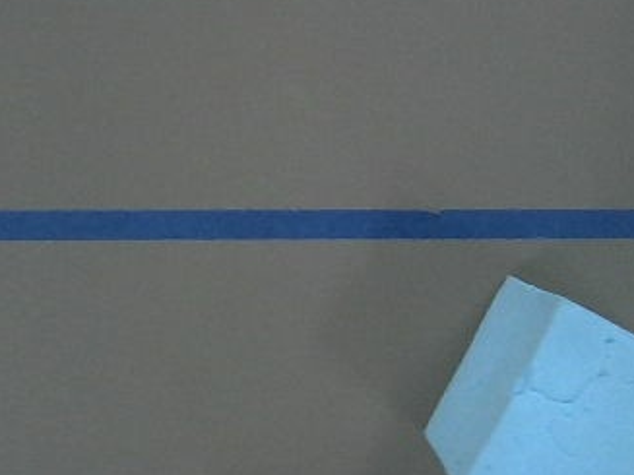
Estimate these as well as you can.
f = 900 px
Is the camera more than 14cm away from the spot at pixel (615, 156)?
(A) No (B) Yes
B
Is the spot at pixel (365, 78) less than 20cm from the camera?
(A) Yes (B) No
B
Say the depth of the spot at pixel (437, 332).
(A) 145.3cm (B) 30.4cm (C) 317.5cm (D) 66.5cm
B
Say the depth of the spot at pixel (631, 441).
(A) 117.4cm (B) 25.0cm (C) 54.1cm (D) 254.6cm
B
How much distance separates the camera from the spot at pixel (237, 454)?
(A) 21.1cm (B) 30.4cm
B
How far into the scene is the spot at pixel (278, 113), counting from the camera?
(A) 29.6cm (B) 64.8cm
A
